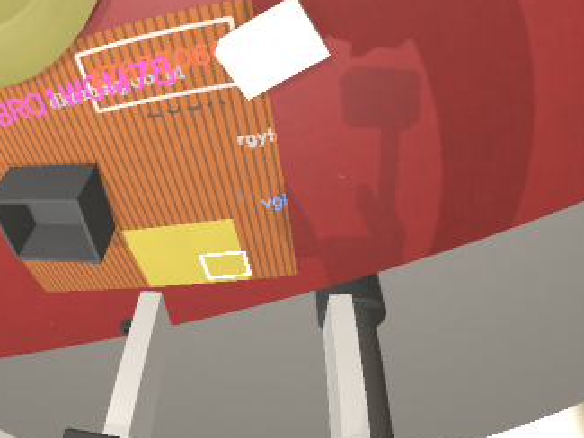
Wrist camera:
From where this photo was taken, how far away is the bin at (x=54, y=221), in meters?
Approx. 0.397 m
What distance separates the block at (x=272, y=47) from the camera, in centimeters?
Approx. 25.8 cm
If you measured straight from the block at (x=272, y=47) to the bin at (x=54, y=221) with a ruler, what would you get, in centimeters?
Approx. 31.2 cm
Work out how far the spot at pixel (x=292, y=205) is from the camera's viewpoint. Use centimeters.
Approx. 40.2 cm
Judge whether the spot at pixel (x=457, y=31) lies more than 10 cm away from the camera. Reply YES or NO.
YES
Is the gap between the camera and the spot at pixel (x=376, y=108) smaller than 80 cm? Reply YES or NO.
YES
